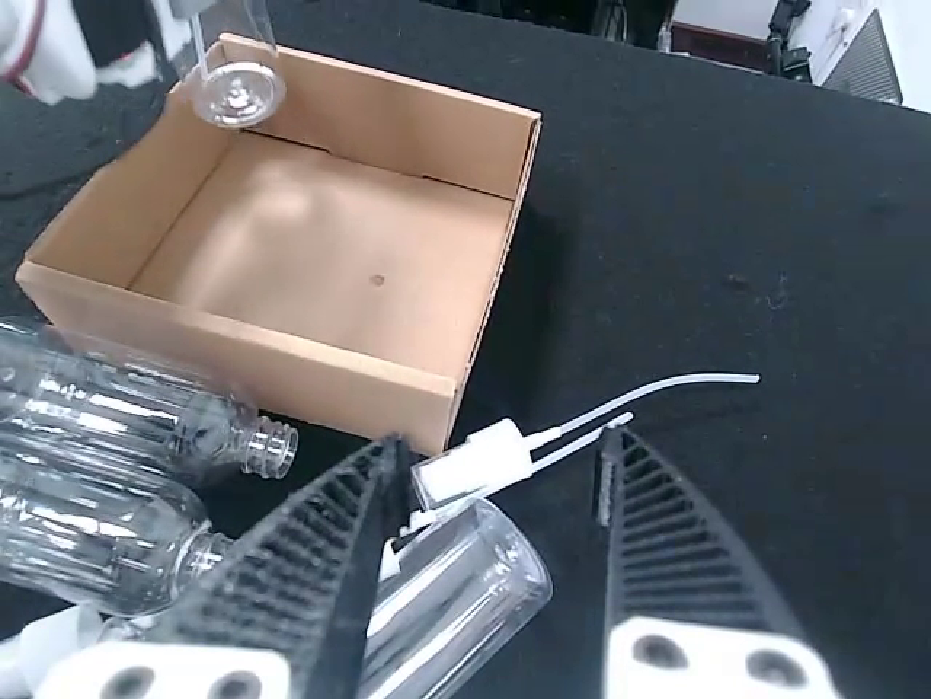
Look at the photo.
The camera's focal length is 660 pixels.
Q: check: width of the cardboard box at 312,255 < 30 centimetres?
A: Yes.
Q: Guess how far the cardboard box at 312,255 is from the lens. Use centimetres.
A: 29.3 centimetres.
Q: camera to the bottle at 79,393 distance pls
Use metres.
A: 0.230 metres.
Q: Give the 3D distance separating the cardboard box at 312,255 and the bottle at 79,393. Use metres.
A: 0.107 metres.
